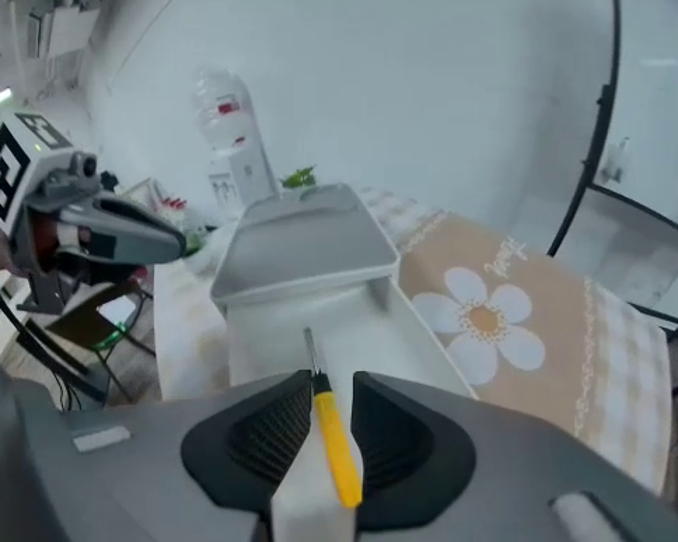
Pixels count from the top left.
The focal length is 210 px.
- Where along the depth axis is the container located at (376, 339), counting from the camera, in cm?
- 22.1 cm
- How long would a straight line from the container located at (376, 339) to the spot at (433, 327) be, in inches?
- 2.9 in
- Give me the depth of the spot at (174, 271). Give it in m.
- 0.387 m
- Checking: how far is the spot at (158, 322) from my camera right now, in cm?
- 29.0 cm
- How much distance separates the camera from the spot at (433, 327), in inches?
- 9.3 in
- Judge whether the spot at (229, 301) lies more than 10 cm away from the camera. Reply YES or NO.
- YES
